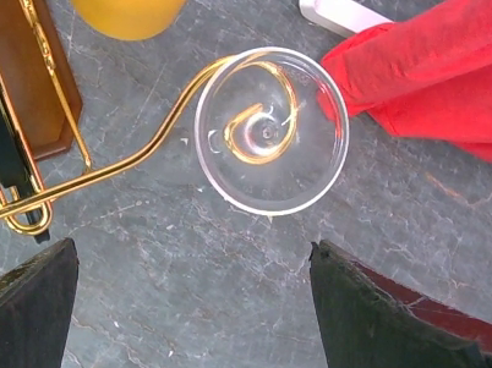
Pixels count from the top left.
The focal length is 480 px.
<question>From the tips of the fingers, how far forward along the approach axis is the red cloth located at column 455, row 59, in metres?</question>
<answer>Approx. 0.187 m.</answer>
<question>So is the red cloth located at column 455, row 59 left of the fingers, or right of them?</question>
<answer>Right.</answer>
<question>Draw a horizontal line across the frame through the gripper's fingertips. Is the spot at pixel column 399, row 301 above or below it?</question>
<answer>Below.</answer>
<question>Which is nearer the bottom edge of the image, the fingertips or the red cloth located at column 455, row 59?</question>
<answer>The fingertips.</answer>
